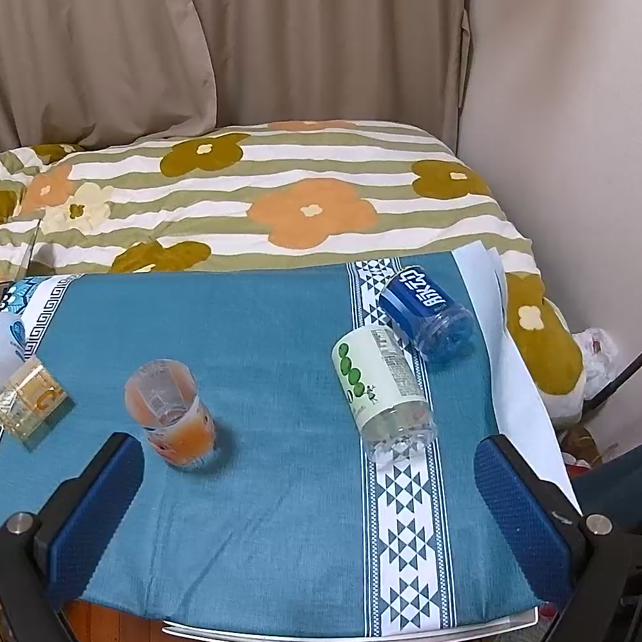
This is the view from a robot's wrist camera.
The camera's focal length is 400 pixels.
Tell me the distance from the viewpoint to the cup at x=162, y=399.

Its depth is about 274 millimeters.

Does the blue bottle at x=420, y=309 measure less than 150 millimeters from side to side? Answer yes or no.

Yes.

